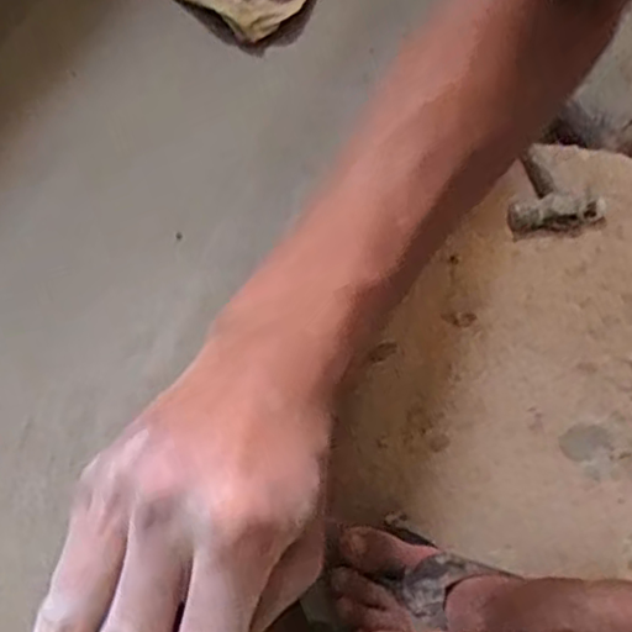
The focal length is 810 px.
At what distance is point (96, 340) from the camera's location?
435 mm

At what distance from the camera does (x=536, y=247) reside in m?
0.817

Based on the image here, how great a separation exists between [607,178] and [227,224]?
20.73 inches

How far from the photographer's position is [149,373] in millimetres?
424

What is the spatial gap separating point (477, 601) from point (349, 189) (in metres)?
0.319

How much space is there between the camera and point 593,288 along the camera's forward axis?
797 millimetres

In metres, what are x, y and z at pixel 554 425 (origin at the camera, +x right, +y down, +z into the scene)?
(0.207, 0.095, 0.703)

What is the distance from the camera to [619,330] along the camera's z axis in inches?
30.19

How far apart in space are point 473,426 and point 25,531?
0.430 meters

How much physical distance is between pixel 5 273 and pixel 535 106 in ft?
1.009

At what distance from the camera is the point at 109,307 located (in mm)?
453

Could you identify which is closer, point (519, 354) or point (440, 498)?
point (440, 498)

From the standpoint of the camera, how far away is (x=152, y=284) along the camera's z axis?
0.462m

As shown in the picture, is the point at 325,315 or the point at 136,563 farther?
the point at 325,315

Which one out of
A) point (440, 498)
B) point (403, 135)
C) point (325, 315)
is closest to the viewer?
point (325, 315)

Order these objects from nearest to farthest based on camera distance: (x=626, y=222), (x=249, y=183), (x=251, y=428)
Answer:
(x=251, y=428)
(x=249, y=183)
(x=626, y=222)

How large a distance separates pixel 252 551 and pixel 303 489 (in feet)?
0.104

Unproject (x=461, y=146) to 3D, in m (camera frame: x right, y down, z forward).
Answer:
(0.063, -0.074, 0.360)

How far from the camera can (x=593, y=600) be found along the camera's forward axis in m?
0.487

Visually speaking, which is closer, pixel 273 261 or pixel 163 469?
pixel 163 469

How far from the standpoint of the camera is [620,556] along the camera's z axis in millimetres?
626

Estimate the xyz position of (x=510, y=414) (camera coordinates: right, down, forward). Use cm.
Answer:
(17.1, 8.7, 71.1)

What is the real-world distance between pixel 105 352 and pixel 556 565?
1.295 ft
